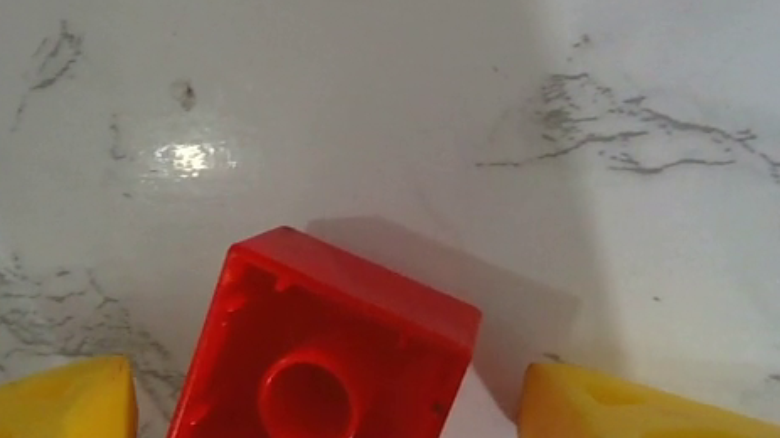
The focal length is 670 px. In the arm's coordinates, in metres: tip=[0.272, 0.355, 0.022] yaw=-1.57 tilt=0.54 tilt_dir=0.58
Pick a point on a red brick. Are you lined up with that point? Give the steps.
Red brick: at (312, 401)
Going straight down, the gripper lands at: (329, 396)
Error right in the picture ≈ 0.002 m
Error up in the picture ≈ 0.003 m
Picture right, in the arm's axes = (cos(yaw), sin(yaw)) = (cos(-1.57), sin(-1.57)) = (0.001, -1.000)
Picture up, in the arm's axes = (-sin(yaw), cos(yaw)) = (1.000, 0.001)
Move = error right × picture right + error up × picture up = 0.002 × (0.001, -1.000) + 0.003 × (1.000, 0.001) = (0.003, -0.002) m
New position = tip + move = (0.272, 0.355) + (0.003, -0.002) = (0.275, 0.353) m
Length of the move = √(0.003² + (-0.002)²) = 0.004 m
Lined up (within 0.02 m)? 0.004 < 0.02, so yes
